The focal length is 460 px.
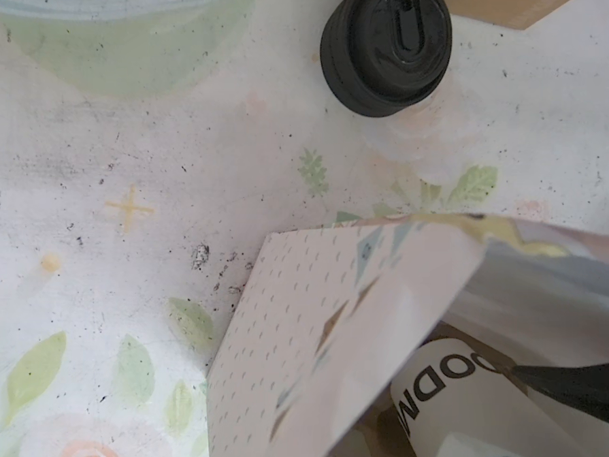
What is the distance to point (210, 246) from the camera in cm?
32.9

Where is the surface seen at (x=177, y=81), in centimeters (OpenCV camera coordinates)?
(-9.3, -9.9, 32.9)

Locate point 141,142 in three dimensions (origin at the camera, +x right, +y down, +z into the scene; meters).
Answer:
(-0.117, -0.056, 0.318)

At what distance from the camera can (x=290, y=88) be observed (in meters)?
0.356

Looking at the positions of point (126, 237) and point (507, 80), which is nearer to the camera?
point (126, 237)

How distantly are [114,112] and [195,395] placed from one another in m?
0.196

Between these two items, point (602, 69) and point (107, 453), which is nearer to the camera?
point (107, 453)

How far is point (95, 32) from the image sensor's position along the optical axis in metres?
0.314

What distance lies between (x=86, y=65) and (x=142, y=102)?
4.3 cm

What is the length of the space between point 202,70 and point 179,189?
8.4 cm

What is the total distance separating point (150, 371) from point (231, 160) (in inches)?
6.06

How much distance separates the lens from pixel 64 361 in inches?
11.52

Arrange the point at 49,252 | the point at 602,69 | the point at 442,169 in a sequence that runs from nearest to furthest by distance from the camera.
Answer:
the point at 49,252
the point at 442,169
the point at 602,69

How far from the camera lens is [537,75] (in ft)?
1.406

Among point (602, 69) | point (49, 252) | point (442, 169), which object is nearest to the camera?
point (49, 252)

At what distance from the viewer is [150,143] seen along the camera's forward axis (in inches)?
12.61

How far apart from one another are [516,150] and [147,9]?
0.317 m

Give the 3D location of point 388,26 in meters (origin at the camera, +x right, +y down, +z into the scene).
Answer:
(0.056, -0.129, 0.330)

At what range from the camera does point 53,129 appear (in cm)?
30.0

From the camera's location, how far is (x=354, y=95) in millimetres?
353

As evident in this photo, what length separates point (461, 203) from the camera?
15.60 inches

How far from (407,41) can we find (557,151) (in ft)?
0.617

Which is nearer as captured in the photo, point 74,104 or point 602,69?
point 74,104
